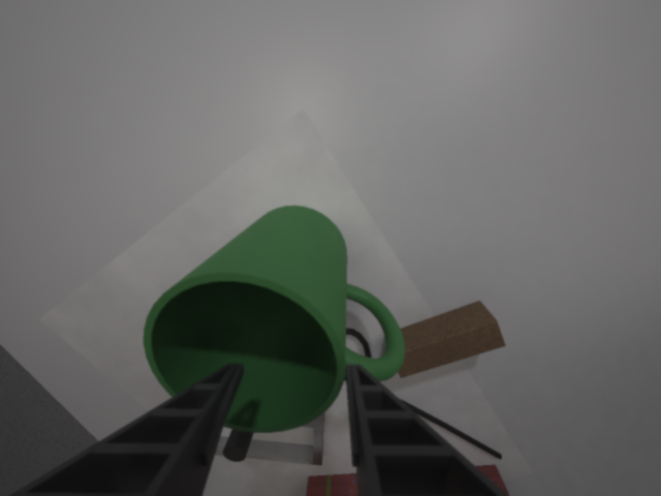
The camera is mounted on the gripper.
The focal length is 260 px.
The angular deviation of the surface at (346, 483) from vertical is 0°.
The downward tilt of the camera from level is 69°.
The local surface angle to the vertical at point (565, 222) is 90°.
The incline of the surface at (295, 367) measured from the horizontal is 90°.
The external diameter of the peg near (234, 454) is 1.8 cm.
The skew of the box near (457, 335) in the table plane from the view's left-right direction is 27°.
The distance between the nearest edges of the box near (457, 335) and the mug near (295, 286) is 4.1 cm.
